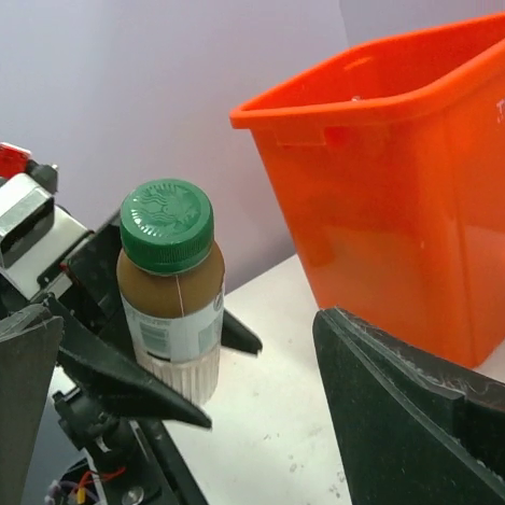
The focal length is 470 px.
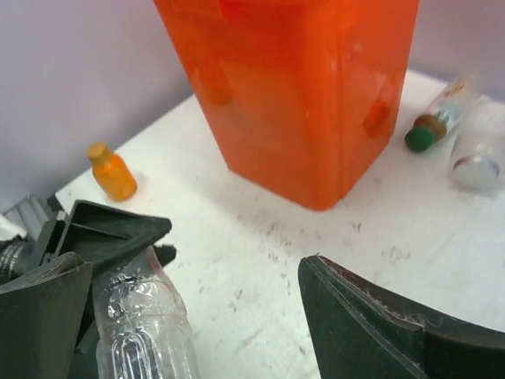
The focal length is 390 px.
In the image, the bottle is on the left.
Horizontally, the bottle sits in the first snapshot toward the left.
